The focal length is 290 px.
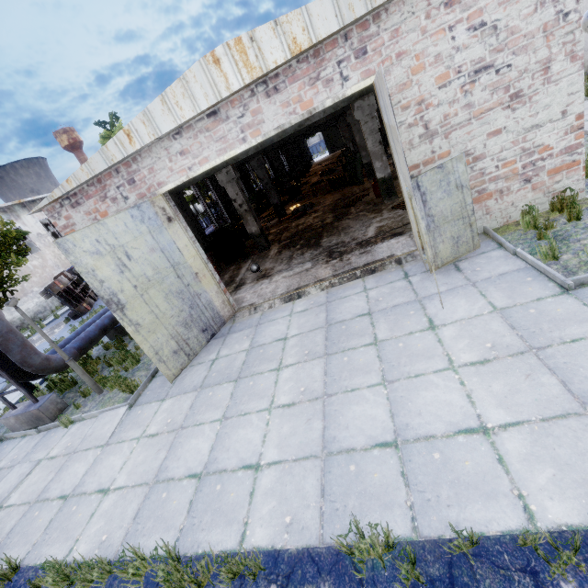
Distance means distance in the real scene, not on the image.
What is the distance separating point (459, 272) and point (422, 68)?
4106mm

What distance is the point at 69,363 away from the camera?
26.2ft

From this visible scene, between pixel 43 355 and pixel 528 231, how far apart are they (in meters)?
13.1

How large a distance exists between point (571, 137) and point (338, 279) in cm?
567

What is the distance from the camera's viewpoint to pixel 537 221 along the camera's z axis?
20.1ft

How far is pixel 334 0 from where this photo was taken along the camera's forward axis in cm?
525

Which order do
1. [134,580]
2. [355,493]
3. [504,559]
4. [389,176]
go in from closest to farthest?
[504,559] < [355,493] < [134,580] < [389,176]

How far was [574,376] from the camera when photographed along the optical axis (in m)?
3.46

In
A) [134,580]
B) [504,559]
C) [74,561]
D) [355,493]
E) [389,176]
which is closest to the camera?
[504,559]

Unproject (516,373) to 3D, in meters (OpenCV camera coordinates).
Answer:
(2.87, 1.02, 3.79)

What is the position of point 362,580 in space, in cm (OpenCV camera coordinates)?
(64, 267, 274)

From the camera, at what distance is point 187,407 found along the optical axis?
6.18 meters

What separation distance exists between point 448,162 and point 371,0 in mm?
3136

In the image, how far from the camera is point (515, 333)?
14.1 ft

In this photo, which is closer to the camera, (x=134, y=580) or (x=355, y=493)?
(x=355, y=493)

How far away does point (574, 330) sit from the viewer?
3.96m

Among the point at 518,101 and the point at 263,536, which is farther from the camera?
the point at 518,101

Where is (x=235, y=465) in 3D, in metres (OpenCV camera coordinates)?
(-0.88, 2.58, 4.43)

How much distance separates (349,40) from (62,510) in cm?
1013

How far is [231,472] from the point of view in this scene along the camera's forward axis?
4.34 metres

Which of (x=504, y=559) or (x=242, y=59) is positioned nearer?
(x=504, y=559)

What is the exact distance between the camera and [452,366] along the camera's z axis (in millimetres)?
4293

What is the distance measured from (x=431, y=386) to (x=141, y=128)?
306 inches
